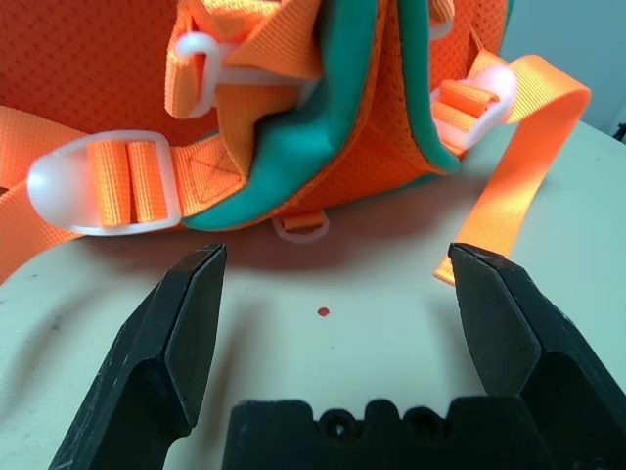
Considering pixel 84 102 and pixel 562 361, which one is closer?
pixel 562 361

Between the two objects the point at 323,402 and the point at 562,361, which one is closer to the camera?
the point at 562,361

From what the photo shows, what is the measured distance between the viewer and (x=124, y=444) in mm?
66

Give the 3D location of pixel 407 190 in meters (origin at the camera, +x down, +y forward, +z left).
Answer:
(-0.023, 0.200, -0.052)

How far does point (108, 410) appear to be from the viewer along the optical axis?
6.3cm

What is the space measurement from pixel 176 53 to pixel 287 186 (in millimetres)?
47

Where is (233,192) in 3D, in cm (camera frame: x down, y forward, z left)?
(-1.4, 12.6, 2.4)

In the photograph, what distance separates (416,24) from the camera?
0.09 metres

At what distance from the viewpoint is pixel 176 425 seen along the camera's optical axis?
83mm

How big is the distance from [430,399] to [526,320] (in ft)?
0.15

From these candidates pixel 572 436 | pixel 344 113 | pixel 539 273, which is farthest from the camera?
pixel 539 273

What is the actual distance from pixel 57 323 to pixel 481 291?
0.14m

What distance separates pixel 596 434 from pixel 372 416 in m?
0.04

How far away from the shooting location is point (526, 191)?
0.589ft

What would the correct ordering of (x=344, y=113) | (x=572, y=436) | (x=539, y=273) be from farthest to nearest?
(x=539, y=273) → (x=344, y=113) → (x=572, y=436)

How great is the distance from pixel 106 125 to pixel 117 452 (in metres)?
0.11

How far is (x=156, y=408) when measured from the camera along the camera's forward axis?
0.252ft

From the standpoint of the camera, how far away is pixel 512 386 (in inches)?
3.33

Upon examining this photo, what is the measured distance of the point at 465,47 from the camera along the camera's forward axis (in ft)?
0.57

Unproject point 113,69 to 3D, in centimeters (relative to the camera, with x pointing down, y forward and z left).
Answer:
(-5.3, 12.3, 6.3)

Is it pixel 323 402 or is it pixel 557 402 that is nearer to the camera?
pixel 557 402

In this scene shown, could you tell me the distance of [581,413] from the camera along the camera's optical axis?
69 millimetres

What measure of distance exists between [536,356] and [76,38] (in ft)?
0.48
